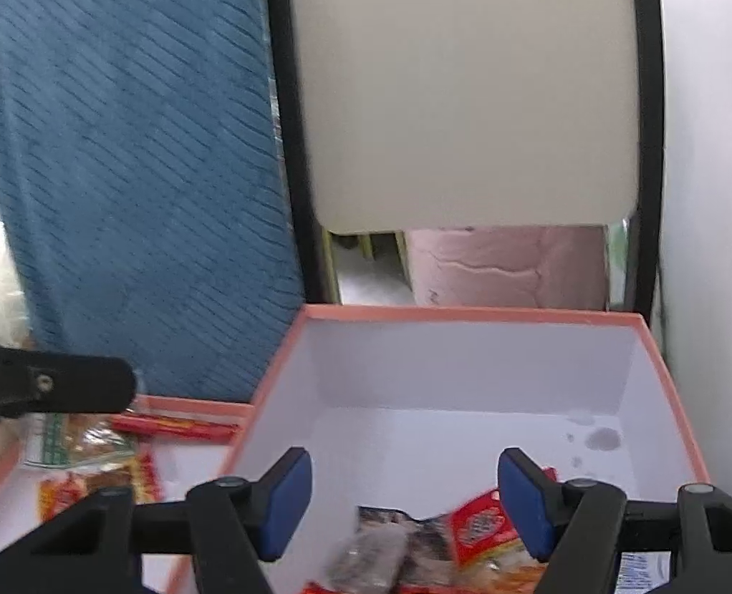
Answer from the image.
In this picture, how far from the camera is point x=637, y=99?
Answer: 37.2 centimetres
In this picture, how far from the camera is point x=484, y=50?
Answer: 38.0 centimetres
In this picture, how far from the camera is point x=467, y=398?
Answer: 44.9 centimetres
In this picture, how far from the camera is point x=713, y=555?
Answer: 5.6 centimetres
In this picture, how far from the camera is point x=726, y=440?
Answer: 52.7 centimetres
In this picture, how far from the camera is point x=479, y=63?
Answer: 38.5 centimetres
